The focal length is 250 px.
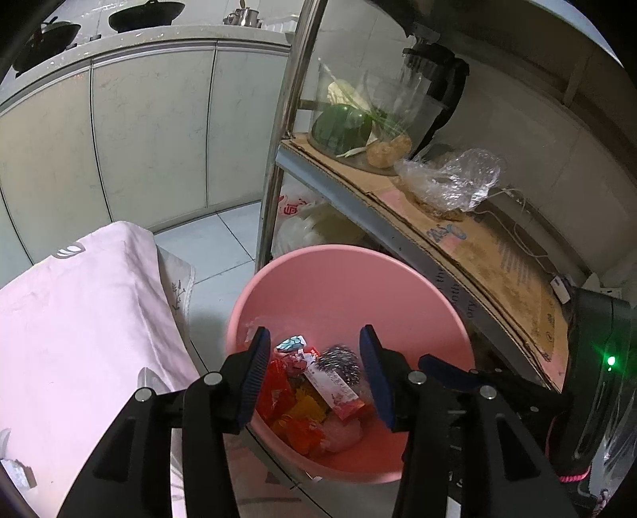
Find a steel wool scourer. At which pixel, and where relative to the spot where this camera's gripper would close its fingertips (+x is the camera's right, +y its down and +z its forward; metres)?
(342,361), offset (0.037, 0.091, 0.195)

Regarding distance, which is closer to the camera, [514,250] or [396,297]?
[396,297]

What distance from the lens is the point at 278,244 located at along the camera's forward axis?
0.514 m

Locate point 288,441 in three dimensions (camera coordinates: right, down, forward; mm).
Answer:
(-33, 202, 240)

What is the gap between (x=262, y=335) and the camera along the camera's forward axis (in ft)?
0.366

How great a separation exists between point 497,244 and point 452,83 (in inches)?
12.09

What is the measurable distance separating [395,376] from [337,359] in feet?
0.852

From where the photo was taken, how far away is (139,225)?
74.1cm

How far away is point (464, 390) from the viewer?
14.3 centimetres

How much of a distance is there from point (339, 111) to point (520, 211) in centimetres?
48.0

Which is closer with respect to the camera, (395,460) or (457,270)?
(395,460)

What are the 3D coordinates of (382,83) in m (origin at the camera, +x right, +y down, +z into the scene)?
(0.100, -0.281, 0.281)

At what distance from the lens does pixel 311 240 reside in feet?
1.516

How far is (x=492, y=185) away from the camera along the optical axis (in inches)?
10.10

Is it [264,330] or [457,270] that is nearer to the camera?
[264,330]

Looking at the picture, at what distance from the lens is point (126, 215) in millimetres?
673

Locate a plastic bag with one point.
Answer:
(454, 179)

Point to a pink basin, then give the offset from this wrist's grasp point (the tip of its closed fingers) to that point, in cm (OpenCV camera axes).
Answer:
[350,279], offset (3.9, -2.5, 14.5)

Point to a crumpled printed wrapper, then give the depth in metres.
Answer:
(293, 345), 0.320 metres

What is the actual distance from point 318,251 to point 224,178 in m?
0.811

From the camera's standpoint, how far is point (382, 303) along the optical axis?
11.11 inches
